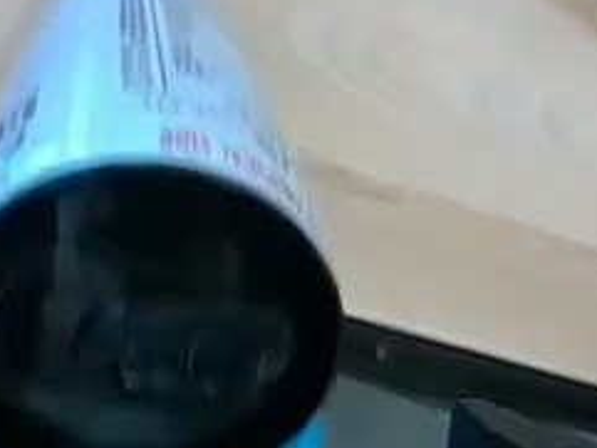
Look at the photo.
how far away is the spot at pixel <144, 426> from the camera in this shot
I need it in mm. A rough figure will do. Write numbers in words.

One hundred thirteen millimetres

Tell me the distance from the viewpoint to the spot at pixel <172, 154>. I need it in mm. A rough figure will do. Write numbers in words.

One hundred one millimetres

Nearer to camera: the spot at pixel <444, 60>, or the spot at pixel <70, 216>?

The spot at pixel <70, 216>

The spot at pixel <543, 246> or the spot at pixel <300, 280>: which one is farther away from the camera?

The spot at pixel <543, 246>

